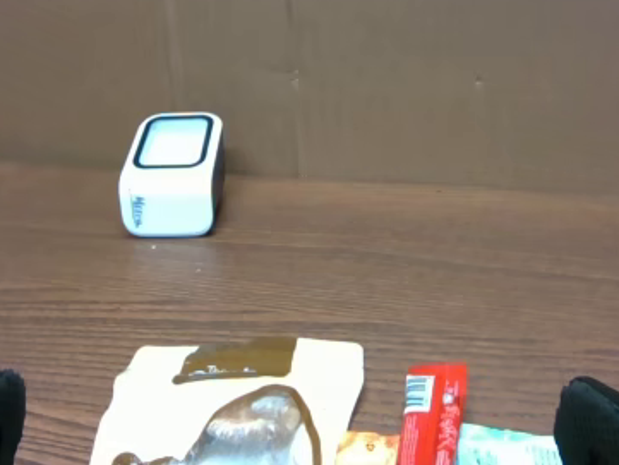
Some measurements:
the red packet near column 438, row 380 offset left or right of the jaws	76 mm right
forward gripper travel left to the red packet	158 mm
